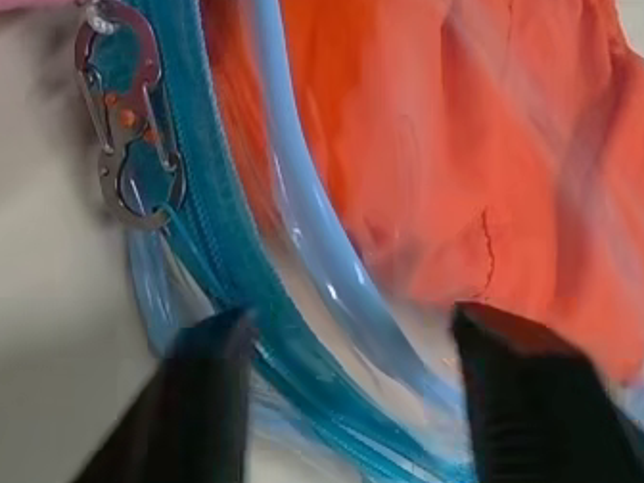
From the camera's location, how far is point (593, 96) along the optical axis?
19.6 cm

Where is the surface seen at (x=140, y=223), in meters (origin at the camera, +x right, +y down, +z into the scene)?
(-0.026, -0.003, 0.109)

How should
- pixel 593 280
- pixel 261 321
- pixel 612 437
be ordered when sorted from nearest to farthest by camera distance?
pixel 612 437 → pixel 261 321 → pixel 593 280

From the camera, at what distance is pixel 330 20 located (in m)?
0.129

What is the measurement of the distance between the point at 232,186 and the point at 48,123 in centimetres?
3.1

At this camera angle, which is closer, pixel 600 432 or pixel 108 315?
pixel 600 432

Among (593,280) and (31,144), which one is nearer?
(31,144)

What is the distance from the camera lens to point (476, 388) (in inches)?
3.47

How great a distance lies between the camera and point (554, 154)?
6.96 inches

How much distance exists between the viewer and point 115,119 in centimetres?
11.0

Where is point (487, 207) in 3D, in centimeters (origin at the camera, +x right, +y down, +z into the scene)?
(3.2, -0.6, 15.0)

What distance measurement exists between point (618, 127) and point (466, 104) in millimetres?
65

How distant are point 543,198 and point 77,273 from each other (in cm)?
10.2

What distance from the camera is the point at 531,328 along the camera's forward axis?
94 millimetres

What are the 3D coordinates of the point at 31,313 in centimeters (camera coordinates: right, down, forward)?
(-4.1, 1.0, 10.5)

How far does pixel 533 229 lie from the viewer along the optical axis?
0.160 metres

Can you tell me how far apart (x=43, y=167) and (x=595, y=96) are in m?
0.141

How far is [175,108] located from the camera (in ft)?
0.356

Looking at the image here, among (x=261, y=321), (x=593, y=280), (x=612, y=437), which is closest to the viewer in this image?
(x=612, y=437)

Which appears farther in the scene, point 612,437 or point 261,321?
point 261,321

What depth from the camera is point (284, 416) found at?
0.120 m

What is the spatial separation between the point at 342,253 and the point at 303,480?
0.039 metres

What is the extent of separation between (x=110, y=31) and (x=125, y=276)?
1.41 inches
